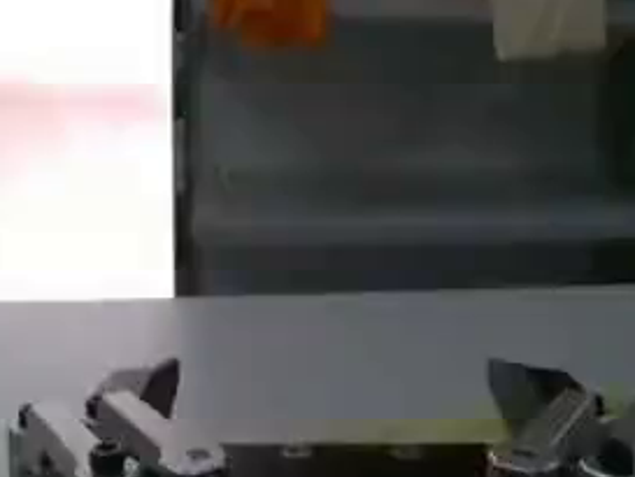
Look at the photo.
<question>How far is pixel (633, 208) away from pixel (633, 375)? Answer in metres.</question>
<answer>About 0.95 m.</answer>
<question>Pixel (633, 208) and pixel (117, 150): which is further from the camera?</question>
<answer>Pixel (117, 150).</answer>
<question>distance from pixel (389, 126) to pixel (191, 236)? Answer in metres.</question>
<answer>About 0.58 m.</answer>
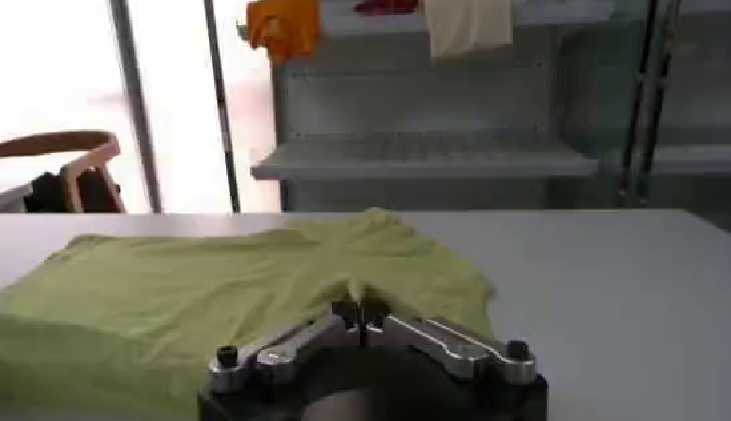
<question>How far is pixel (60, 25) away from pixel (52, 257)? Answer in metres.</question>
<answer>About 1.74 m.</answer>
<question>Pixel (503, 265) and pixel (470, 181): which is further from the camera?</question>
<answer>Pixel (470, 181).</answer>
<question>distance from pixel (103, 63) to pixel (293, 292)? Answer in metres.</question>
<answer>About 1.87 m.</answer>
